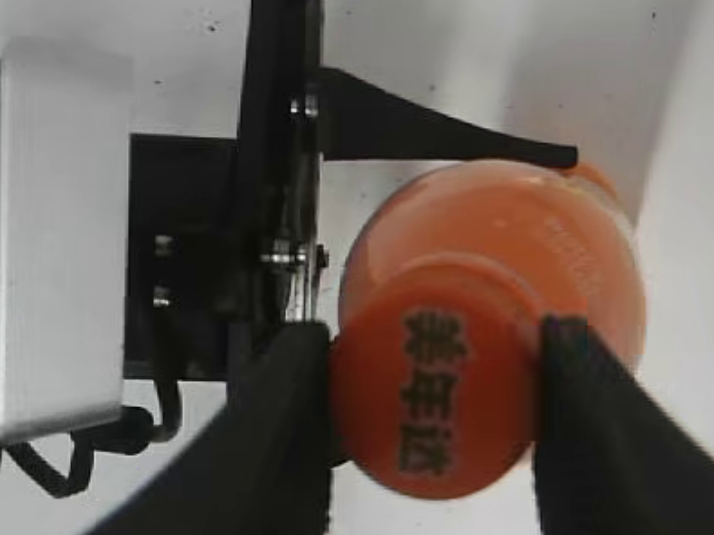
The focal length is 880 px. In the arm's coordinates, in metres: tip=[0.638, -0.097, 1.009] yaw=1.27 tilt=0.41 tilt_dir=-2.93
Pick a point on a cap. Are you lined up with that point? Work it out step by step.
Cap: pixel (434, 398)
Going straight down, the gripper lands at: (438, 390)
Error right in the picture ~ 0.001 m
Error up in the picture ~ 0.000 m
Picture right, in the arm's axes = (cos(yaw), sin(yaw)) = (cos(1.27), sin(1.27)) = (0.296, 0.955)
Picture up, in the arm's axes = (-sin(yaw), cos(yaw)) = (-0.955, 0.296)
Move = error right * picture right + error up * picture up = 0.001 * (0.296, 0.955) + 0.000 * (-0.955, 0.296) = (0.000, 0.001) m
Goal = tip + move = (0.638, -0.097) + (0.000, 0.001) = (0.638, -0.096) m
Length of the move = sqrt(0.000**2 + 0.001**2) = 0.001 m
Lined up (within 0.02 m)? 0.001 < 0.02, so yes
